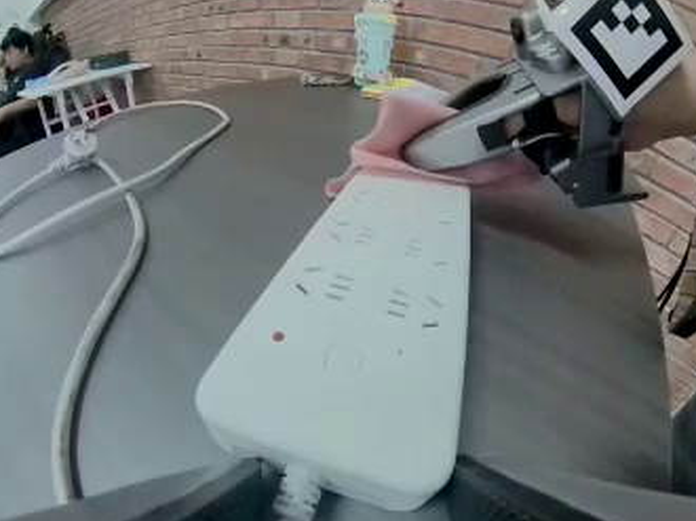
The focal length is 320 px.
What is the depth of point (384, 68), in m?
0.634
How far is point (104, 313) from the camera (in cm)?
14.1
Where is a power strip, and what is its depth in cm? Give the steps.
Pixel: (355, 330)
Opposite edges: (243, 319), (464, 354)
Size in pixels = sqrt((464 - 243)^2 + (354 - 319)^2) = 224 px
Actual size: about 8.3 cm
Distance from the camera = focal length * actual size / size in pixels = 320 * 8.3 / 224 = 11.9 cm
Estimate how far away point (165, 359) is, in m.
0.133
